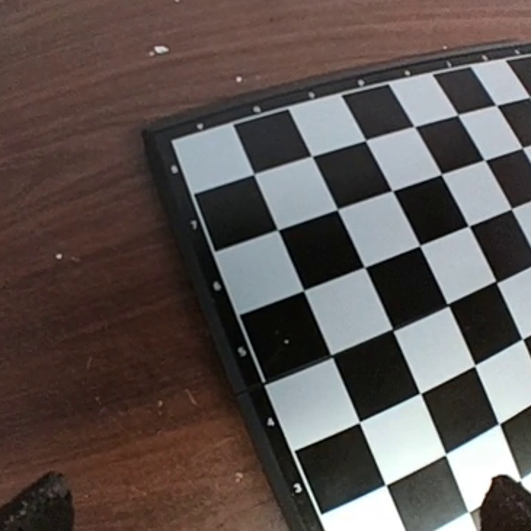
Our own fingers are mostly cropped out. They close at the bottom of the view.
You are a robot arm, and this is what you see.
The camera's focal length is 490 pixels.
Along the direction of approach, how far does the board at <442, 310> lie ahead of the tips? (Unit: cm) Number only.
13.2
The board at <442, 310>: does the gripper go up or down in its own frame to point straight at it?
down
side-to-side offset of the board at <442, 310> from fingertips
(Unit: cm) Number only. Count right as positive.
+7.9
